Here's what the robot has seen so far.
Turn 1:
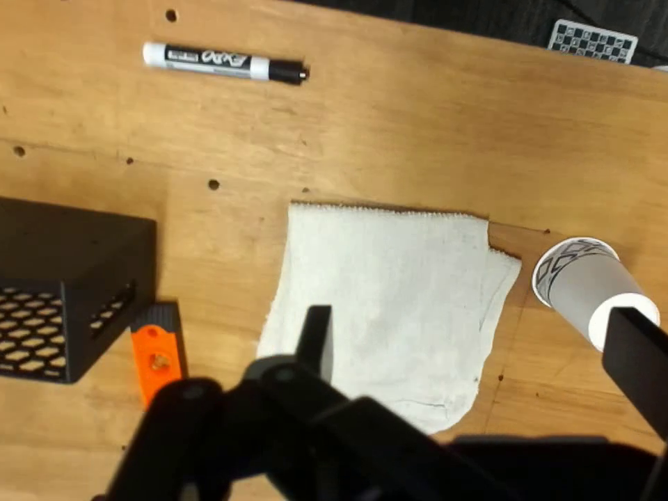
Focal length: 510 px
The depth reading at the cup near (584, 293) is 0.374m.
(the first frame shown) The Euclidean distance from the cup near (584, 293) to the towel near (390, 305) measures 0.168m.
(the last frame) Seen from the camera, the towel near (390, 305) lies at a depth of 0.468m.
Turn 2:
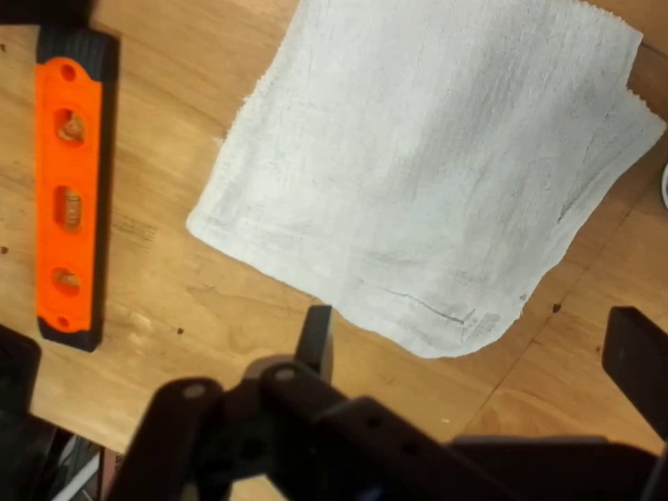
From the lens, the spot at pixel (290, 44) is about 0.291m away.
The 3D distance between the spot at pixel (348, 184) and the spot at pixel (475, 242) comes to 0.089m.
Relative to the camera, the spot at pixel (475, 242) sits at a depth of 0.320m.
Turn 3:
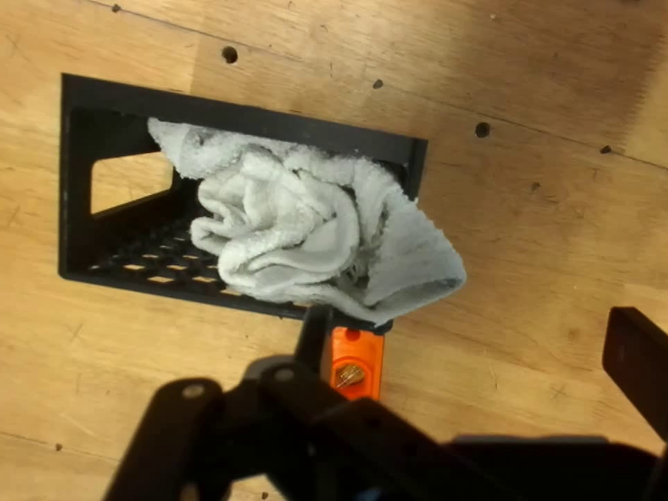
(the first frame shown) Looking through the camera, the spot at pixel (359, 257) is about 0.449m away.
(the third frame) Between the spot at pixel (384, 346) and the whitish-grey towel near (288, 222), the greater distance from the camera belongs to the spot at pixel (384, 346).
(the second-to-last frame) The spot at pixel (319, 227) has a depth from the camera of 0.335m.
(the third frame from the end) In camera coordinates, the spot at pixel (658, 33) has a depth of 1.205m.
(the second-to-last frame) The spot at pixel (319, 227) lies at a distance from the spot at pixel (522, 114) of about 0.142m.
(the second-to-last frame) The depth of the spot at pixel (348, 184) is 0.320m.
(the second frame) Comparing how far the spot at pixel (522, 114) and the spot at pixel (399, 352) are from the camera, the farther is the spot at pixel (399, 352).
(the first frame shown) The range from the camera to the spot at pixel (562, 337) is 0.470m.
